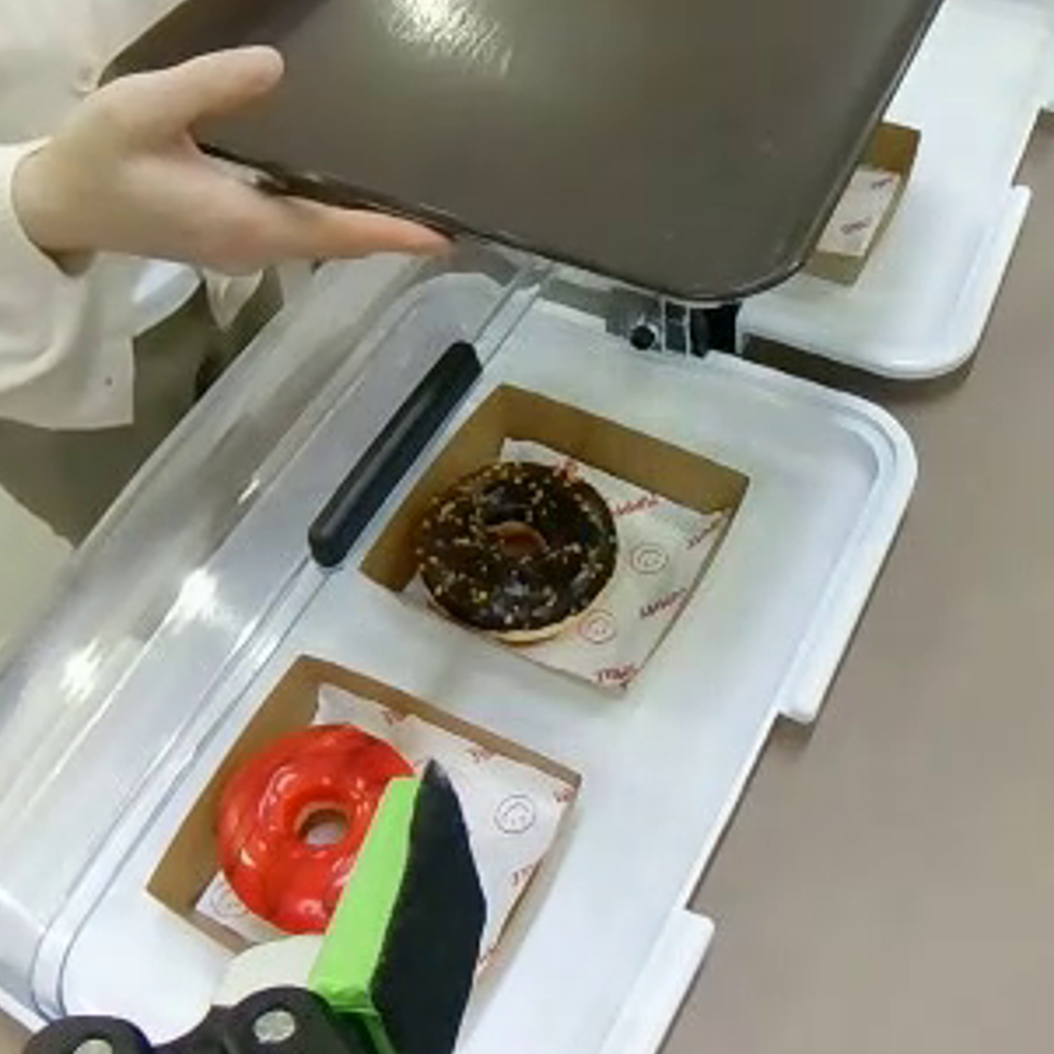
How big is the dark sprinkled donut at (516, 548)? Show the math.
True size ≈ 9.1 cm
Opposite edges: (418, 551), (614, 551)
Apparent size = 614 − 418 = 196 px
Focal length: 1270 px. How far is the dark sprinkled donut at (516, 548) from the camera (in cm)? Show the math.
Distance = focal length × true size / apparent size = 1270 × 9.1 / 196 = 59.0 cm
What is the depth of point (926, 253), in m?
0.750
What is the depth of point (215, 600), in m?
0.373
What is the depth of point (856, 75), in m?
0.516
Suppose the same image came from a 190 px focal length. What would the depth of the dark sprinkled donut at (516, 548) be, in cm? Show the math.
Distance = focal length × true size / apparent size = 190 × 9.1 / 196 = 8.8 cm
